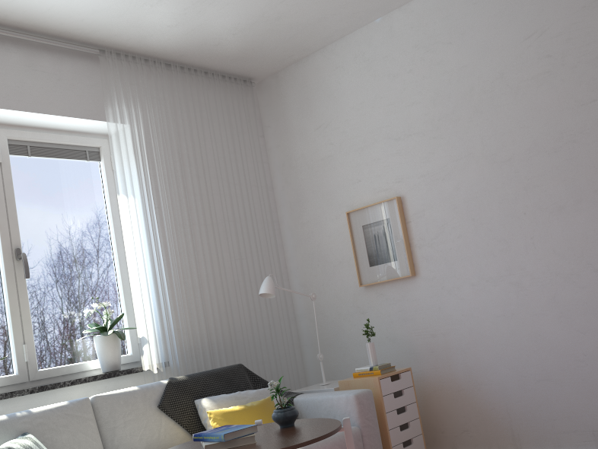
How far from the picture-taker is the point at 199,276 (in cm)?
436

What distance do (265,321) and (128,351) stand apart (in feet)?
3.17

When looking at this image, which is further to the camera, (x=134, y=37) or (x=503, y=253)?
(x=134, y=37)

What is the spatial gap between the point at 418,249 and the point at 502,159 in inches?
30.9

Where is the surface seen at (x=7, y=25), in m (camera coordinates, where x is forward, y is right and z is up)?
(3.81, -1.60, 1.09)

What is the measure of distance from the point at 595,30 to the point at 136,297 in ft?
9.68

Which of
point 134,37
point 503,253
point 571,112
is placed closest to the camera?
point 571,112

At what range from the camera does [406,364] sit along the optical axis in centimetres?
437

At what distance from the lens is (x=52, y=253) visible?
4.03 meters

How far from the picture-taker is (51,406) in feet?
10.6

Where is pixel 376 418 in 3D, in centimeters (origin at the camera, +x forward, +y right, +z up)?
(367, 43, -107)

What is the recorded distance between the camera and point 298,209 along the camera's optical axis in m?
5.01

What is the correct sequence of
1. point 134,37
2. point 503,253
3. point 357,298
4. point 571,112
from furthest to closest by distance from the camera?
point 357,298 > point 134,37 > point 503,253 > point 571,112

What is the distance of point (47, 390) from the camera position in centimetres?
352

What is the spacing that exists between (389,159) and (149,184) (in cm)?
155

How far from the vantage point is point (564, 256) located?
3.67m

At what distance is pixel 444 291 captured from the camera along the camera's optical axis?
4178 mm

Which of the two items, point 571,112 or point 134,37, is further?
point 134,37

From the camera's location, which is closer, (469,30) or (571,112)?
(571,112)

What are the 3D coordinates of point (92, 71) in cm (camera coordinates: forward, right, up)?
(423, -127, 94)

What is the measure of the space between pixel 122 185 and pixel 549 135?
250cm

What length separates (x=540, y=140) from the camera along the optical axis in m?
3.77

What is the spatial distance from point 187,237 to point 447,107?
1.83m
